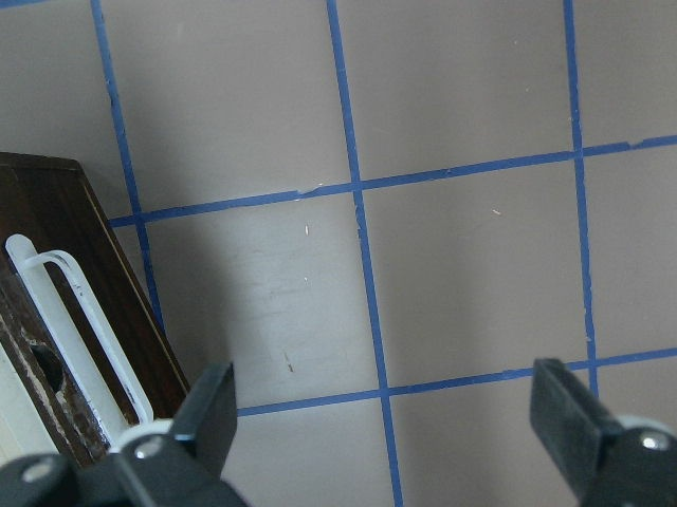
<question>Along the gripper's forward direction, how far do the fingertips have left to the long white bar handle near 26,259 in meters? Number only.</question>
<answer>0.206</answer>
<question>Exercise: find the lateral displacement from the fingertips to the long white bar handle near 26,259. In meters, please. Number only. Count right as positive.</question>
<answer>-0.255</answer>
